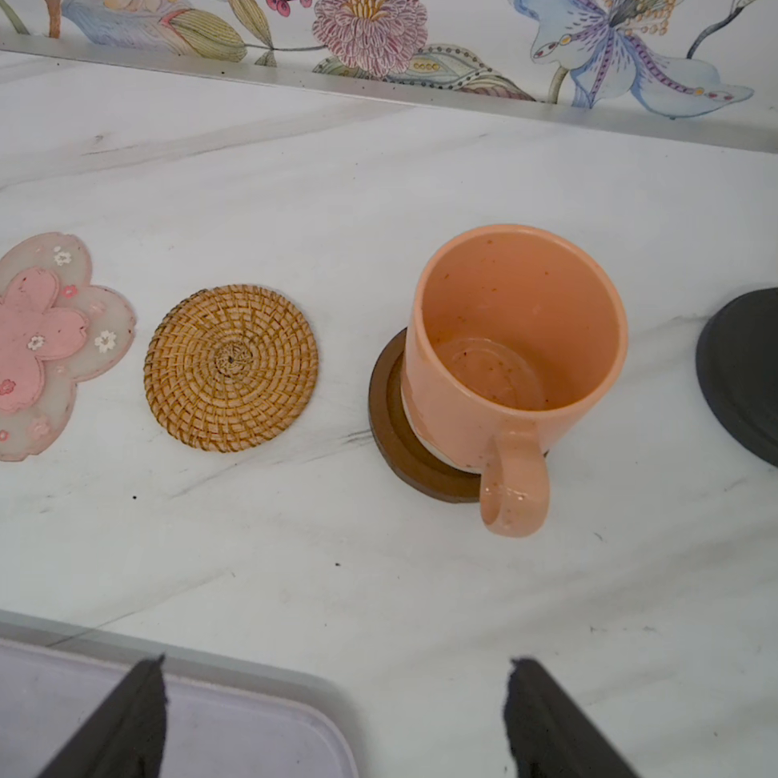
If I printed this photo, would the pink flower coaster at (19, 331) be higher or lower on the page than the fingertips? The pink flower coaster at (19, 331) is higher in the photo.
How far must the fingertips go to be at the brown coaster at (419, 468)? Roughly 20.7cm.
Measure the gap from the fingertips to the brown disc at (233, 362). Looks like 25.5cm.
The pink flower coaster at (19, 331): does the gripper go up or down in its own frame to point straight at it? Move down.
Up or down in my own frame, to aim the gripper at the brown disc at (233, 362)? It's down in the gripper's frame.
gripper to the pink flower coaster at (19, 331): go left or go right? Going by the photo, left.
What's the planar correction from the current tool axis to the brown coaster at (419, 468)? Move the gripper 4.5cm right and 7.9cm down.
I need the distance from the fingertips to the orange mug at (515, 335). Close to 24.2cm.
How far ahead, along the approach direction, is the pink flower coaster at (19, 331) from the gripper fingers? Approx. 26.4cm.
